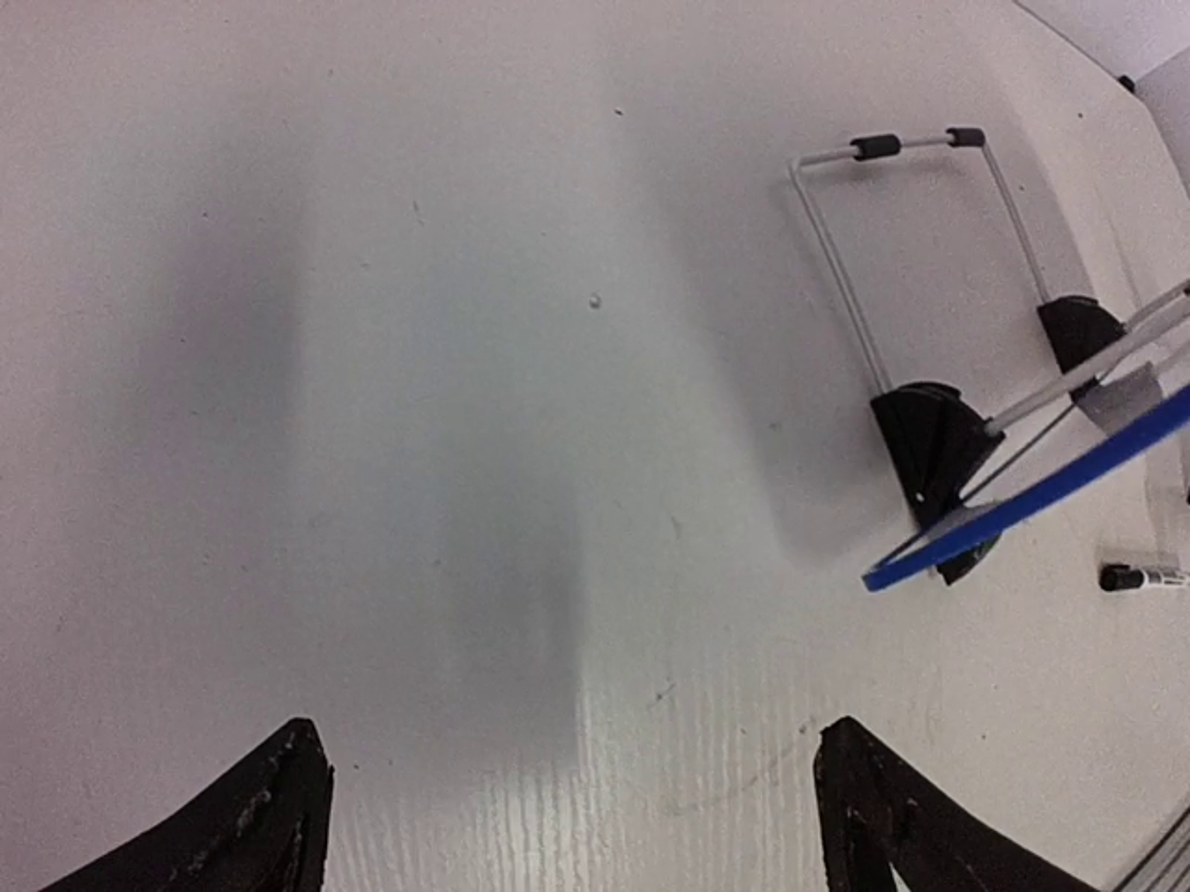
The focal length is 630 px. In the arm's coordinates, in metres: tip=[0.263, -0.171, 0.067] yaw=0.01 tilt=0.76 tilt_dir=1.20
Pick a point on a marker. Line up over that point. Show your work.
Marker: at (1118, 577)
Going straight down, the gripper lands at: (491, 688)
Offset right in the image ≈ 0.327 m
Offset up in the image ≈ 0.014 m
Image right, in the arm's axes = (cos(yaw), sin(yaw)) = (cos(0.01), sin(0.01)) = (1.000, 0.010)
Image up, in the arm's axes = (-sin(yaw), cos(yaw)) = (-0.010, 1.000)
Move = offset right · image right + offset up · image up = 0.327 · (1.000, 0.010) + 0.014 · (-0.010, 1.000) = (0.327, 0.017) m
Goal = tip + move = (0.263, -0.171) + (0.327, 0.017) = (0.590, -0.154) m
Distance to move = √(0.327² + 0.017²) = 0.327 m
Lined up before moving (within 0.02 m)? 0.327 ≥ 0.02, so no
